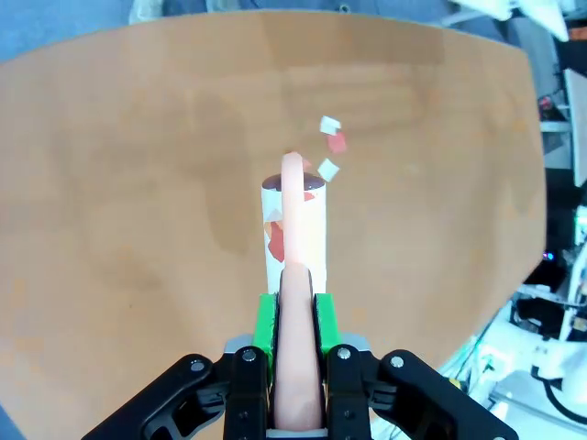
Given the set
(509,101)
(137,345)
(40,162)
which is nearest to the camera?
(40,162)

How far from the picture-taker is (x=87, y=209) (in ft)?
0.82

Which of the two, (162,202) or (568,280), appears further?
(568,280)

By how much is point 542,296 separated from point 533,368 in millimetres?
1315

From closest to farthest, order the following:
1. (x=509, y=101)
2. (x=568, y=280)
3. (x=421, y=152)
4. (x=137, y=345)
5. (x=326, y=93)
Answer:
(x=137, y=345), (x=326, y=93), (x=421, y=152), (x=509, y=101), (x=568, y=280)

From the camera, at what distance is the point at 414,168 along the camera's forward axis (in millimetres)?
435

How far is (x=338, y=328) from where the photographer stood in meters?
0.40

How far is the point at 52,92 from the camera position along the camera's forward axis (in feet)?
0.72

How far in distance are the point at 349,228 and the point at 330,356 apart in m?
0.29

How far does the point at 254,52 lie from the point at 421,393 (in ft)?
1.07

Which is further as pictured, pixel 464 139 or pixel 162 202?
pixel 464 139

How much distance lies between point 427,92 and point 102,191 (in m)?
0.44

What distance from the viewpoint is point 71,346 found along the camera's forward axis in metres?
0.25

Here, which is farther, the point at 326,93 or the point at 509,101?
the point at 509,101

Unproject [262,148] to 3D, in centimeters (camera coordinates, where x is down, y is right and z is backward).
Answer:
(-7.7, -3.0, -32.4)

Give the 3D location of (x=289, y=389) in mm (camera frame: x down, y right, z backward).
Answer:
(57, -1, -106)

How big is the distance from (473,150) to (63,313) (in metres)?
0.63

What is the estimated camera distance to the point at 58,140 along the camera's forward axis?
0.751 feet

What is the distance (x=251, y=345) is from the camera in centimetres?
12.2

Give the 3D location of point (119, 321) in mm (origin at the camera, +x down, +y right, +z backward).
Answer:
(89, -160, -271)

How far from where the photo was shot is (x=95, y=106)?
242 mm

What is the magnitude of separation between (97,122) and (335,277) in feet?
0.99

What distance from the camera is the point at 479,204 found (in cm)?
53.8
